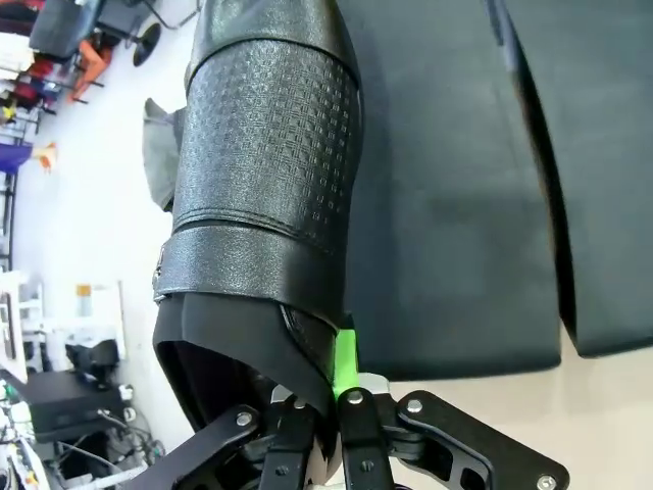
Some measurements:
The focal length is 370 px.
Q: Now determine: the spot at <57, 140> or the spot at <121, 163>, which is farther from the camera?
A: spot at <57, 140>
Q: Is the spot at <636, 296> nearer the camera than the spot at <310, 311>, or is it the reverse?
A: spot at <310, 311>
Q: Which has the larger distance to the camera, the spot at <204, 335> or the spot at <384, 38>?
A: spot at <384, 38>
